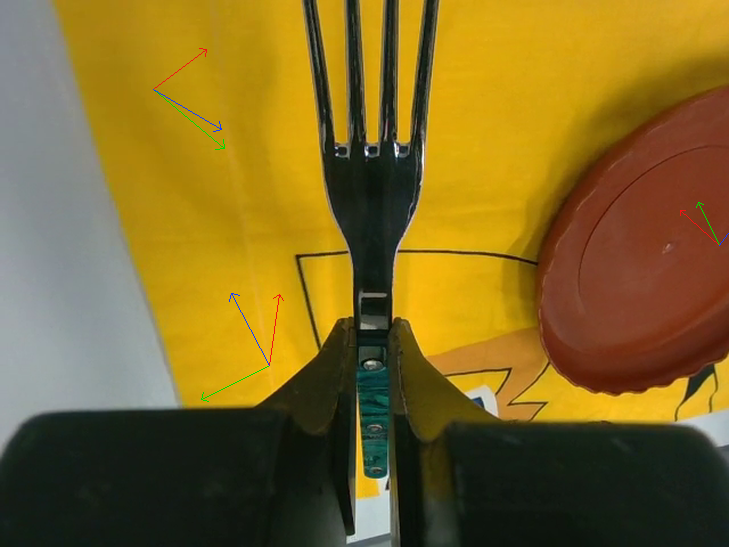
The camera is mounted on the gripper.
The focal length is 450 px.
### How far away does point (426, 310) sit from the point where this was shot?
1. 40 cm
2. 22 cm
2.

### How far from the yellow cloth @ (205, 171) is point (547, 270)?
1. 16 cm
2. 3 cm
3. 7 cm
1.

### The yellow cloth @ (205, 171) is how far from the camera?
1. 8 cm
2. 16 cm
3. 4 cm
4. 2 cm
2.

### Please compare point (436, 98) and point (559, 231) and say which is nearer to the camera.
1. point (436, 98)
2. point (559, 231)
1.

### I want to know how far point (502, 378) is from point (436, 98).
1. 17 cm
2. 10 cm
1.

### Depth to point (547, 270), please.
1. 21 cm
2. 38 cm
1.

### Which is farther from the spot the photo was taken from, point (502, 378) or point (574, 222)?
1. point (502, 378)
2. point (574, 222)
1.

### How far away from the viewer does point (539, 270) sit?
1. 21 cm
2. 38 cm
1.

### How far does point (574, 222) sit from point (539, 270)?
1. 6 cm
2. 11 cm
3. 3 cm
3.

